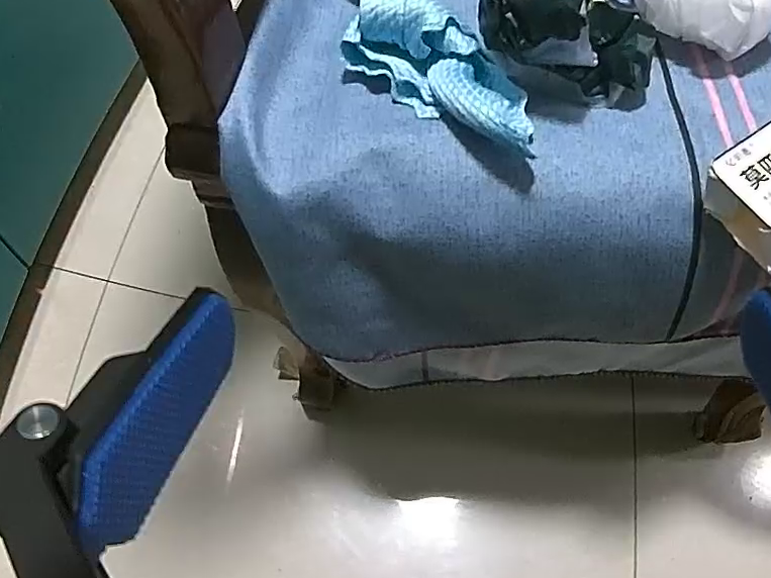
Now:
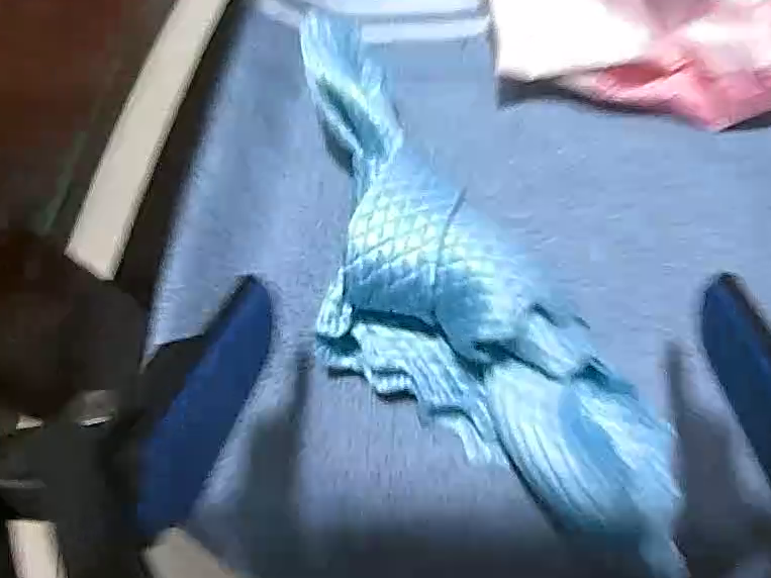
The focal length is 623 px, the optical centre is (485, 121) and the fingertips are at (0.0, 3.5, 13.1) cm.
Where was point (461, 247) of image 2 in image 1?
[415, 0]
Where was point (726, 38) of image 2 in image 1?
out of view
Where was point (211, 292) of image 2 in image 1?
[279, 48]
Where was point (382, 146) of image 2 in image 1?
out of view
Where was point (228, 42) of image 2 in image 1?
out of view
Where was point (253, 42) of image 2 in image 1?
out of view
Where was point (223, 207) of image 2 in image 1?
[288, 15]
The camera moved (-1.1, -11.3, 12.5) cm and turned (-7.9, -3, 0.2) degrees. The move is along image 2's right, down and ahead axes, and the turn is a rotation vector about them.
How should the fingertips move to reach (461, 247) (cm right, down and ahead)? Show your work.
In image 1: (415, 0)
Lens distortion: small
Corrected for the turn = (415, 0) rotated by (7.9, 3, -0.2) degrees = (445, -91)
Disparity in y = -91 − 247 = -338 px
Pixels from centre = -91 − 121 = -212 px
Depth = (focal length × move down − pixels from centre × move ahead) ÷ disparity = (623 × (-11.3) − (-212) × 12.5) ÷ (-338) = (-7039.9 − (-2650)) ÷ (-338) = -4389.9 ÷ (-338) = 13.0 cm
Right of the camera = (x − centre x) × depth ÷ focal length = (461 − 485) × 13.0 ÷ 623 = -0.5 cm
Down from the camera = (y − centre y) × depth ÷ focal length = (247 − 121) × 13.0 ÷ 623 = 2.6 cm
Offset = (right, down, depth) − fingertips = (-0.5, 2.6, 13.0) − (0.0, 3.5, 13.1) = (-0.5, -0.9, -0.1) cm
Between the fingers? yes
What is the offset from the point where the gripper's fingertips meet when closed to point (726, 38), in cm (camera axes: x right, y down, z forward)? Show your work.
In image 1: out of view, so can't triangulate
Depth ≈ 17.0 cm
Right of the camera ≈ 7.0 cm
Down from the camera ≈ -2.4 cm
Offset = (right, down, depth) − fingertips = (7.0, -2.4, 17.0) − (0.0, 3.5, 13.1) = (7.0, -5.9, 3.9) cm
Between the fingers? no
